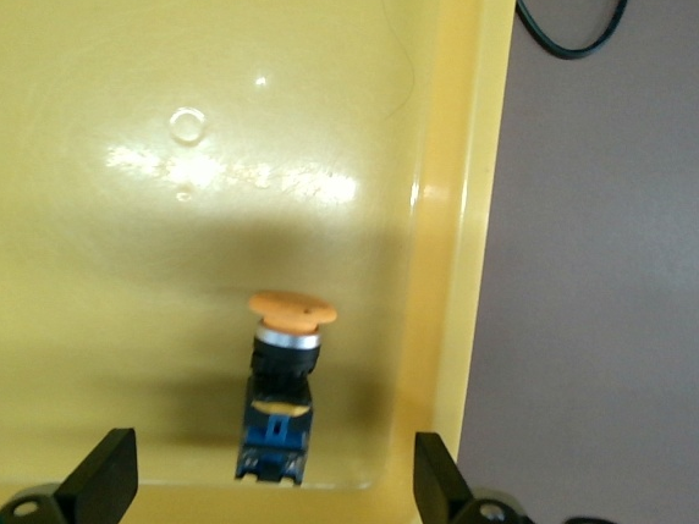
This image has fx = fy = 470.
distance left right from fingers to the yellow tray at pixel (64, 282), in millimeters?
Left: 101 millimeters
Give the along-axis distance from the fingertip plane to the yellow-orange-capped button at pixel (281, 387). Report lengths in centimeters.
About 3.4 centimeters
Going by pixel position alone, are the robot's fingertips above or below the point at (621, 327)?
Below
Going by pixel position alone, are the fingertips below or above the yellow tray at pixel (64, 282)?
Below
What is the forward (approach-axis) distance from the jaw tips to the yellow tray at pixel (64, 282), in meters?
About 0.057 meters
